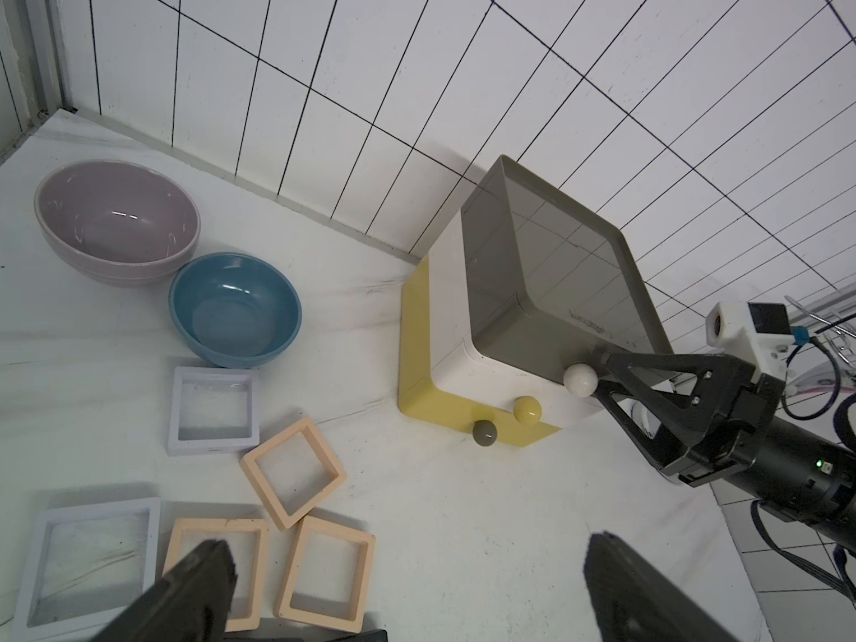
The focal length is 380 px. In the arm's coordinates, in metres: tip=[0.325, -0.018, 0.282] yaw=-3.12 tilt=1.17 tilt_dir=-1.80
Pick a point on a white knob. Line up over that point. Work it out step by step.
White knob: pixel (579, 380)
Spot straight below the gripper: (217, 604)
Gap right in the picture ≈ 0.227 m
Gap up in the picture ≈ 0.149 m
Picture right, in the arm's axes = (cos(yaw), sin(yaw)) = (cos(-3.12), sin(-3.12)) = (-1.000, -0.022)
Picture up, in the arm's axes = (-sin(yaw), cos(yaw)) = (0.022, -1.000)
Move = gap right × picture right + gap up × picture up = 0.227 × (-1.000, -0.022) + 0.149 × (0.022, -1.000) = (-0.224, -0.154) m
New position = tip + move = (0.325, -0.018) + (-0.224, -0.154) = (0.101, -0.172) m
Distance to move = √((-0.224)² + (-0.154)²) = 0.272 m
Lined up to begin with (within 0.02 m)? 0.272 ≥ 0.02, so no
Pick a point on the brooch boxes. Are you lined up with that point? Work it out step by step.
Brooch boxes: pixel (294, 471)
Spot straight below the gripper: (217, 604)
Gap right in the picture ≈ 0.042 m
Gap up in the picture ≈ 0.098 m
Picture right, in the arm's axes = (cos(yaw), sin(yaw)) = (cos(-3.12), sin(-3.12)) = (-1.000, -0.022)
Picture up, in the arm's axes = (-sin(yaw), cos(yaw)) = (0.022, -1.000)
Move = gap right × picture right + gap up × picture up = 0.042 × (-1.000, -0.022) + 0.098 × (0.022, -1.000) = (-0.040, -0.099) m
New position = tip + move = (0.325, -0.018) + (-0.040, -0.099) = (0.285, -0.117) m
Distance to move = √((-0.040)² + (-0.099)²) = 0.107 m
Lined up (within 0.02 m)? 0.107 ≥ 0.02, so no
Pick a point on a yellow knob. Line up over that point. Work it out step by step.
Yellow knob: pixel (528, 410)
Spot straight below the gripper: (217, 604)
Gap right in the picture ≈ 0.237 m
Gap up in the picture ≈ 0.153 m
Picture right, in the arm's axes = (cos(yaw), sin(yaw)) = (cos(-3.12), sin(-3.12)) = (-1.000, -0.022)
Picture up, in the arm's axes = (-sin(yaw), cos(yaw)) = (0.022, -1.000)
Move = gap right × picture right + gap up × picture up = 0.237 × (-1.000, -0.022) + 0.153 × (0.022, -1.000) = (-0.234, -0.158) m
New position = tip + move = (0.325, -0.018) + (-0.234, -0.158) = (0.091, -0.176) m
Distance to move = √((-0.234)² + (-0.158)²) = 0.282 m
Lined up to begin with (within 0.02 m)? 0.282 ≥ 0.02, so no
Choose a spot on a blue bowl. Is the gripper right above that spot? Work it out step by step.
Blue bowl: pixel (235, 309)
Spot straight below the gripper: (217, 604)
Gap right in the picture ≈ -0.048 m, after correcting for the viewing angle (in raw pixels, the point is right of the landing spot)
Gap up in the picture ≈ 0.240 m
Picture right, in the arm's axes = (cos(yaw), sin(yaw)) = (cos(-3.12), sin(-3.12)) = (-1.000, -0.022)
Picture up, in the arm's axes = (-sin(yaw), cos(yaw)) = (0.022, -1.000)
Move = gap right × picture right + gap up × picture up = -0.048 × (-1.000, -0.022) + 0.240 × (0.022, -1.000) = (0.053, -0.239) m
New position = tip + move = (0.325, -0.018) + (0.053, -0.239) = (0.378, -0.257) m
Distance to move = √(0.053² + (-0.239)²) = 0.245 m
Lined up (within 0.02 m)? 0.245 ≥ 0.02, so no
